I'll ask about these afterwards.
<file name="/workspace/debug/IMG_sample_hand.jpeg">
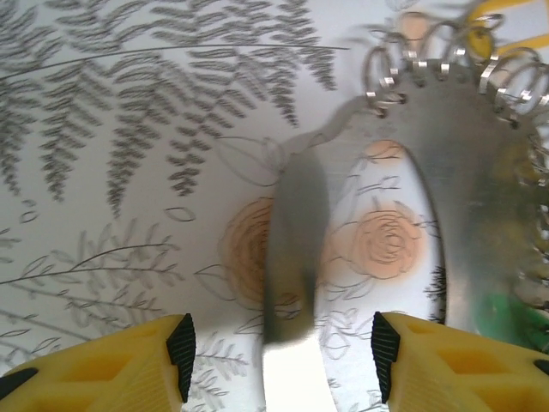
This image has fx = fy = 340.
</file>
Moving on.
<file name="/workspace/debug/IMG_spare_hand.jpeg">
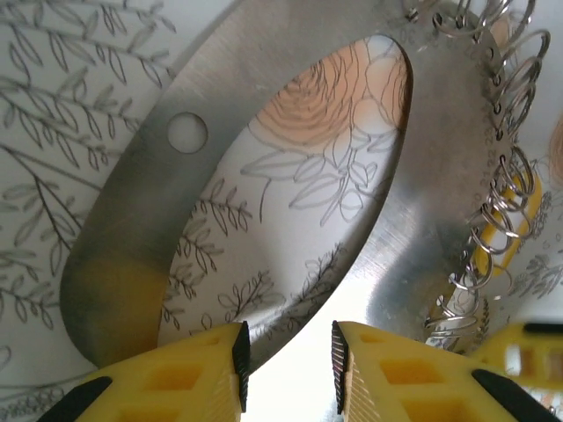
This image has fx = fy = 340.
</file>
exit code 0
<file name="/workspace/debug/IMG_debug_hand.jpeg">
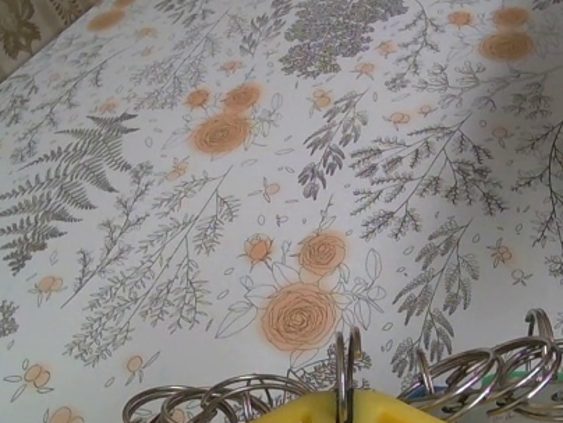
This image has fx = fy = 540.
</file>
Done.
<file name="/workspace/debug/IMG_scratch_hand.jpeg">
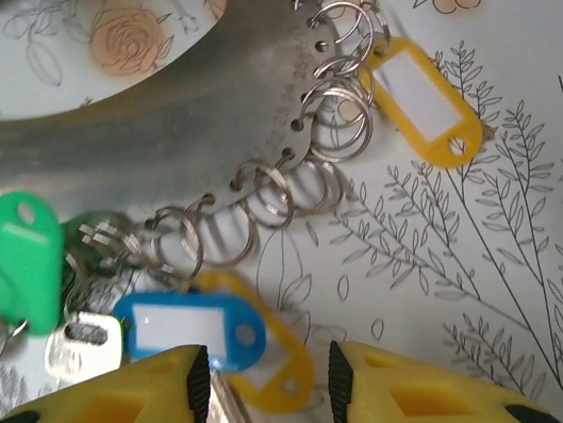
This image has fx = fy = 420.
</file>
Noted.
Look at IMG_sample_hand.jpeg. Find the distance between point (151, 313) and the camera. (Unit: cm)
That's 11.1 cm.

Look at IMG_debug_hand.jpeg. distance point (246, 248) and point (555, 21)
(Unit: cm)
Around 29.2 cm.

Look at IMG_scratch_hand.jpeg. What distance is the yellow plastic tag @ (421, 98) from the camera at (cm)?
I'd estimate 13.7 cm.

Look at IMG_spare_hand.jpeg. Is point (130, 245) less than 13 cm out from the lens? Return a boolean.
True

